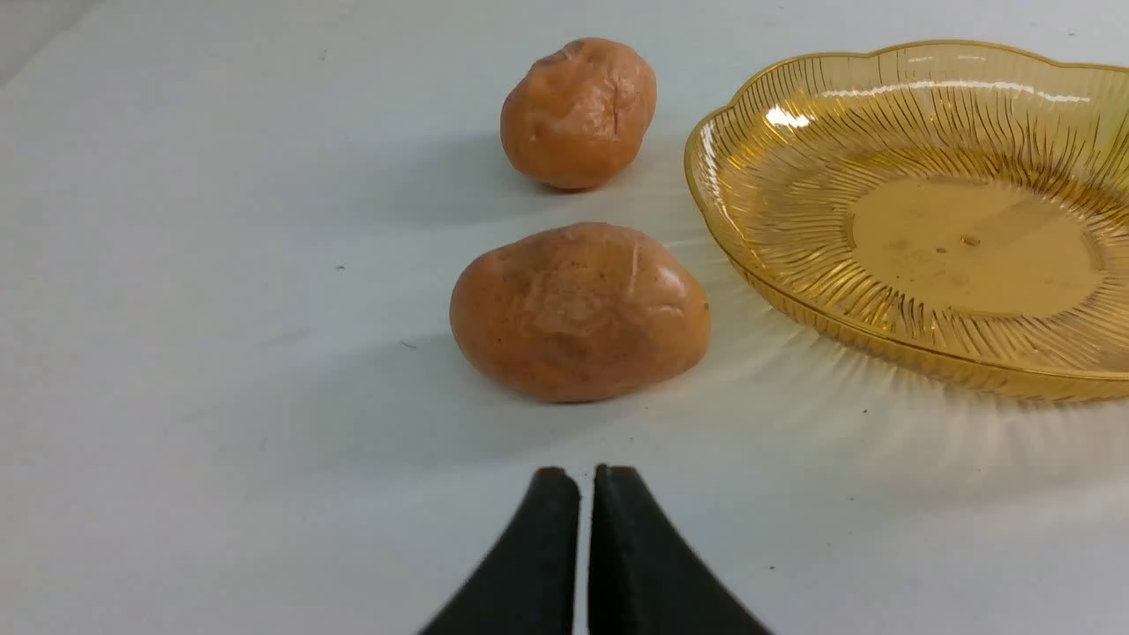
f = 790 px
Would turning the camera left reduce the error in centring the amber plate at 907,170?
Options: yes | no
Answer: no
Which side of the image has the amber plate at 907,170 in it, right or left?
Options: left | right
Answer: right
